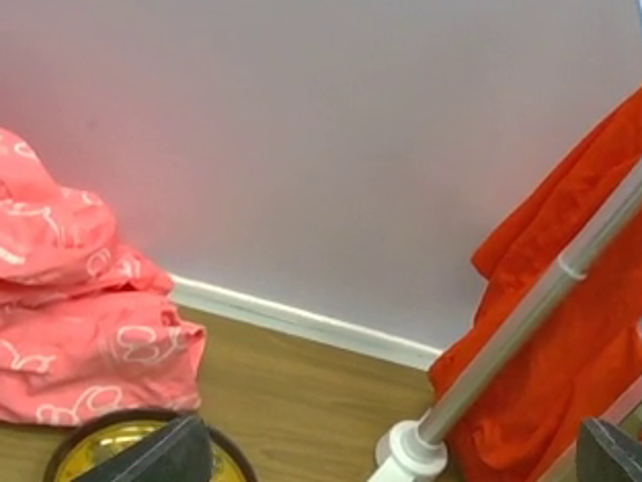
The depth of the point at column 31, row 91 is 658 millimetres.
The point at column 175, row 464 has a depth from the camera of 131 millimetres.
In camera coordinates, the point at column 62, row 39 has a depth of 633 millimetres.
The camera depth at the point at column 585, row 390 is 544 millimetres.
The straight-line distance between the point at column 175, row 464 and the point at column 585, row 390 is 469 millimetres.
The camera depth at the point at column 343, row 105 is 658 millimetres.
The point at column 62, row 39 and the point at column 226, row 25 are 120 millimetres apart.
